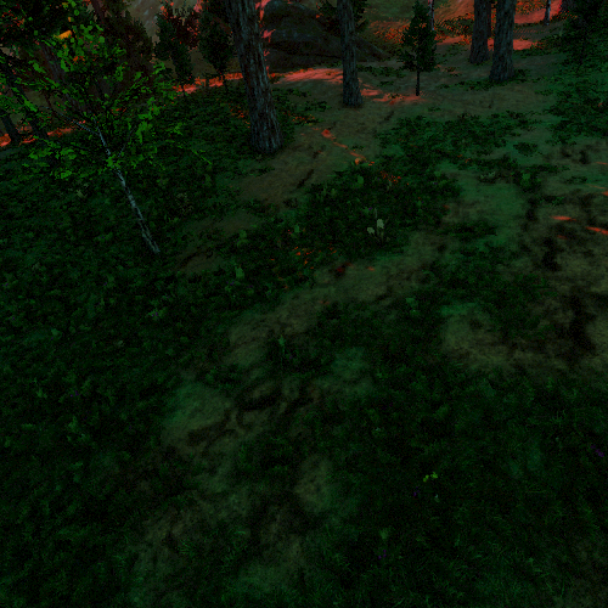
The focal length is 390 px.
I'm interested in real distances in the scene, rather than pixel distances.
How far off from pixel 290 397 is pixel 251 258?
483 centimetres

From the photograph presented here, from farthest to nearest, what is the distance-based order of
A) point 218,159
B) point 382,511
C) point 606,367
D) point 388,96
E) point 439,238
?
point 388,96, point 218,159, point 439,238, point 606,367, point 382,511

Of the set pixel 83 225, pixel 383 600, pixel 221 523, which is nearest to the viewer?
pixel 383 600

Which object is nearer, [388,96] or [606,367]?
[606,367]

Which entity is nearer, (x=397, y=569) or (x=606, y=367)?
(x=397, y=569)

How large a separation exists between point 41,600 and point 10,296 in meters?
8.01

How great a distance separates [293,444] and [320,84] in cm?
1874

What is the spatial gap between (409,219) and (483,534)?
300 inches

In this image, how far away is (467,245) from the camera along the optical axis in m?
8.88

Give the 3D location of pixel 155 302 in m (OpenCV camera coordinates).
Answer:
(-3.46, -0.06, 9.00)

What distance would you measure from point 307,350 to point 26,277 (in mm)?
8446

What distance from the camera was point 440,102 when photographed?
17.7m

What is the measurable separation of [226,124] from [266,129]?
9.22 ft

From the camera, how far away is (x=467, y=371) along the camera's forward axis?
604 centimetres

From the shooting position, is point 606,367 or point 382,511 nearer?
point 382,511

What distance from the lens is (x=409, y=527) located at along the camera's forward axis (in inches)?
176

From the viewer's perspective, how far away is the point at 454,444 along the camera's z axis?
5103 millimetres

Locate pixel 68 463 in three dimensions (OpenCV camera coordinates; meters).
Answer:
(-3.77, 2.55, 6.33)

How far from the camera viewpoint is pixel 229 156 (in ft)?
47.5

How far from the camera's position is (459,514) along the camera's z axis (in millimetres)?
4450

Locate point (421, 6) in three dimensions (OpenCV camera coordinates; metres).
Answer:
(5.06, -12.85, 16.23)

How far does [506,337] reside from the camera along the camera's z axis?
21.0 feet

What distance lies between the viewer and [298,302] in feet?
28.3
